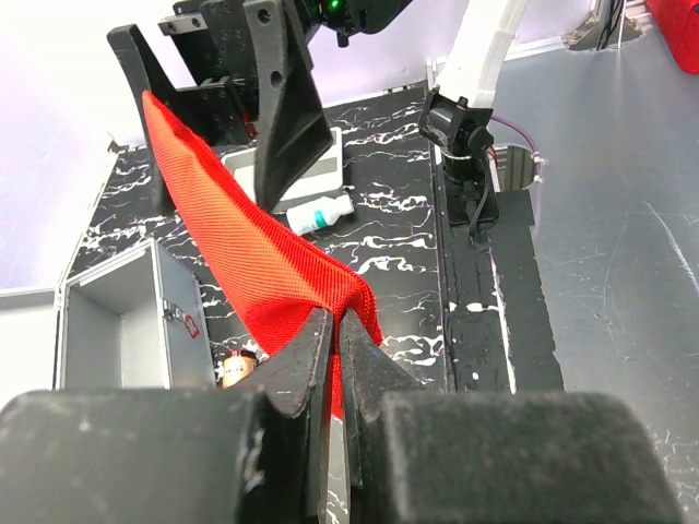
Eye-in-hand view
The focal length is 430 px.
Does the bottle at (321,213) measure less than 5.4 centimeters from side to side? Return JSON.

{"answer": true}

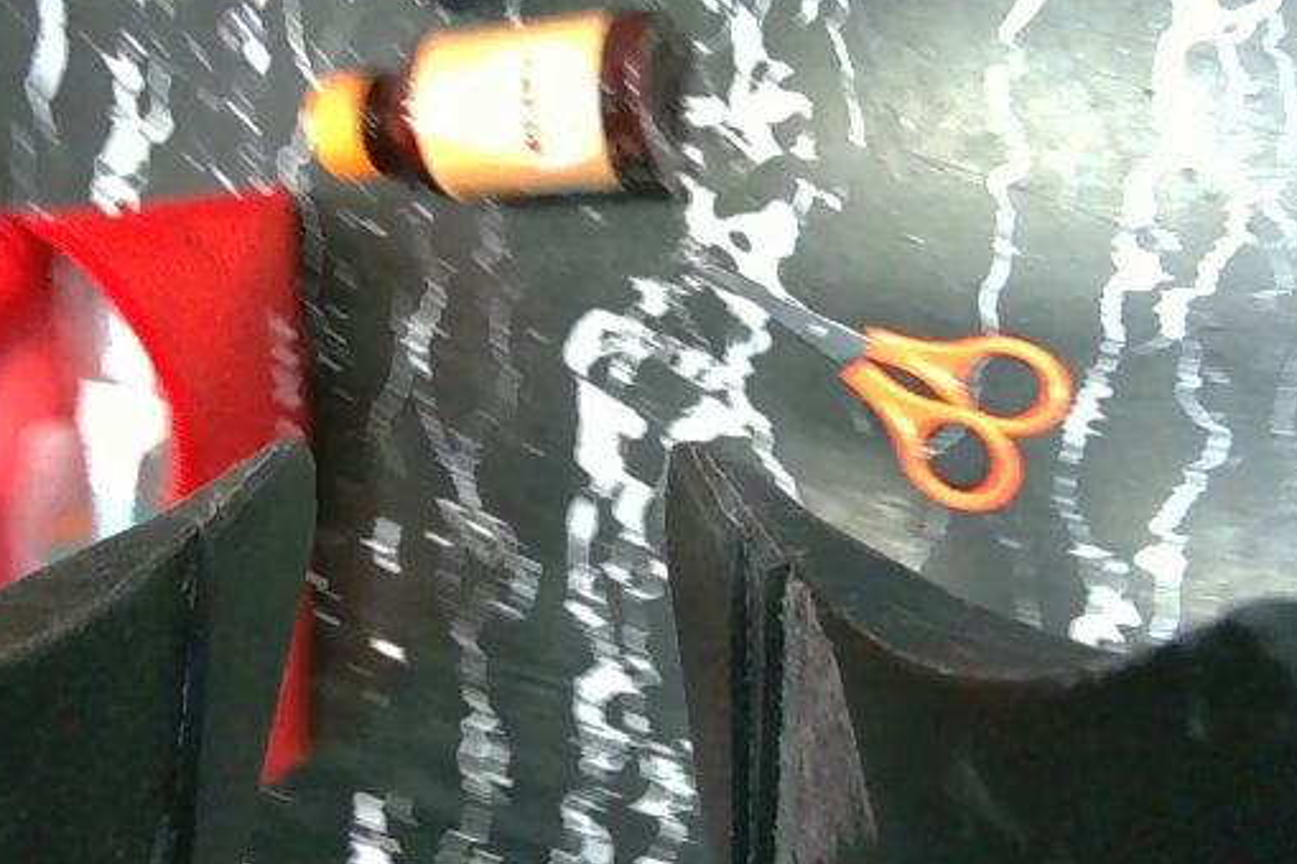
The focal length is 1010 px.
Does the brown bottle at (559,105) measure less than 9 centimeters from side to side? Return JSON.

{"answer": true}

